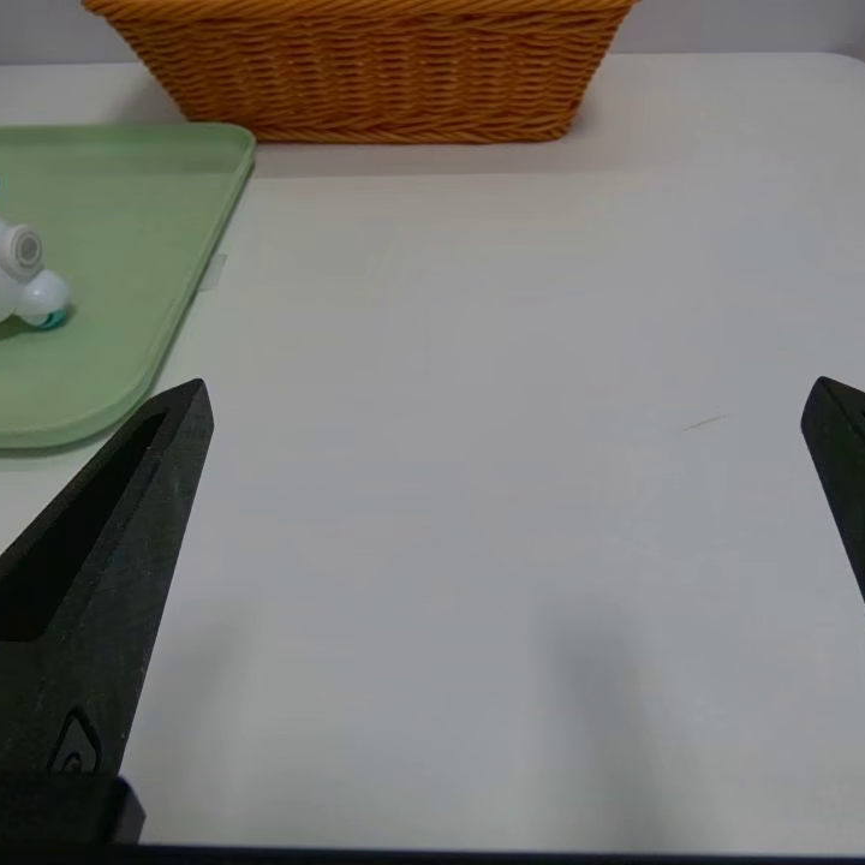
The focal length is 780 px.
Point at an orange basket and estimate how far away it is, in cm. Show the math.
Location: (311, 70)
Endpoints: (151, 71), (594, 71)
Apparent size = 594 - 151 = 443 px
Actual size ~ 23.9 cm
Depth = focal length * actual size / apparent size = 780 * 23.9 / 443 = 42.1 cm
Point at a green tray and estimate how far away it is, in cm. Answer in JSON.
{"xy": [124, 190], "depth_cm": 41.0}
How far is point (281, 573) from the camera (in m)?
0.227
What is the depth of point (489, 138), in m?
0.448
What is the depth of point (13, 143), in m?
0.452
